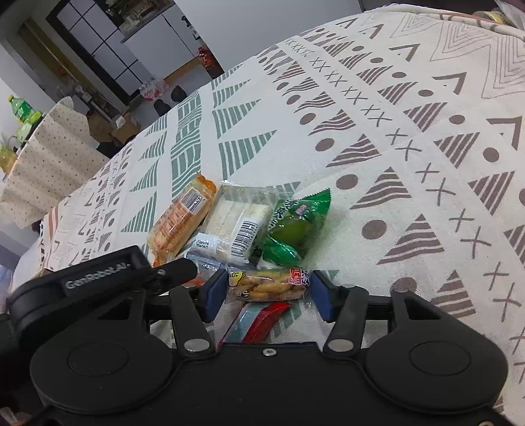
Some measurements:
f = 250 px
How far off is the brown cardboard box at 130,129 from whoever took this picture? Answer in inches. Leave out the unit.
64.7

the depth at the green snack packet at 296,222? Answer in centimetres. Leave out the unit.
14.8

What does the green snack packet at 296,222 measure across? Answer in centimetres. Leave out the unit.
3.1

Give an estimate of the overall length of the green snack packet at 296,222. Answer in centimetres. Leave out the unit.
4.5

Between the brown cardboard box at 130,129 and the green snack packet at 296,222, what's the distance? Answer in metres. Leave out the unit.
1.992

